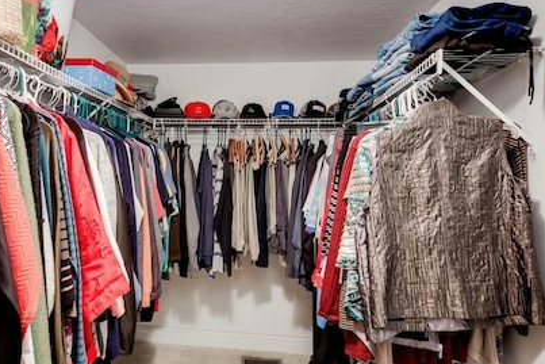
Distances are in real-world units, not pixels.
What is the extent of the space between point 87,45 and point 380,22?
1.86 metres

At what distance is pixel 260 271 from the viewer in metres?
2.77

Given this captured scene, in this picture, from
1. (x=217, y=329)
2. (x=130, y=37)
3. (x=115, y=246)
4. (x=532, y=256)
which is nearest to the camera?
(x=115, y=246)

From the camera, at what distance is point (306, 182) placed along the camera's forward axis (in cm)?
227

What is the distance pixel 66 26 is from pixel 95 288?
3.74 ft

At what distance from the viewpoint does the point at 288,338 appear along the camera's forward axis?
2.73 m

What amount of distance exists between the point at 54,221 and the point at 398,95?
152cm

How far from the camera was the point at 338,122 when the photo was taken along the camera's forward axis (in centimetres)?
250

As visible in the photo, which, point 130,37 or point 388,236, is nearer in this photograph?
point 388,236

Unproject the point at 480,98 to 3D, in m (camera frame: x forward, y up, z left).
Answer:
(1.28, 0.28, -0.69)

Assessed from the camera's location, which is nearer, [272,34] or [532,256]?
[532,256]

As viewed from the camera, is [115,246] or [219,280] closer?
[115,246]

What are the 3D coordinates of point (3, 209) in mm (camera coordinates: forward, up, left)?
(688, -62, 613)

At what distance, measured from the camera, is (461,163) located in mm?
1229

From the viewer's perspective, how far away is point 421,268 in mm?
1152

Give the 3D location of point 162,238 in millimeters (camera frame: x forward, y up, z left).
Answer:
(1748, -307, 596)

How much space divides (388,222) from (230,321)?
2.02 m

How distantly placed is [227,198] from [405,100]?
1.28m

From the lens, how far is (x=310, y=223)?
5.93 feet

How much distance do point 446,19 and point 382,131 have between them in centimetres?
44

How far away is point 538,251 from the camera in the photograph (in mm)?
1306

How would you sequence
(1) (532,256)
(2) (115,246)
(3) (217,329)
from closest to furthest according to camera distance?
(2) (115,246) → (1) (532,256) → (3) (217,329)

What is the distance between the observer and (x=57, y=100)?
1.37 metres
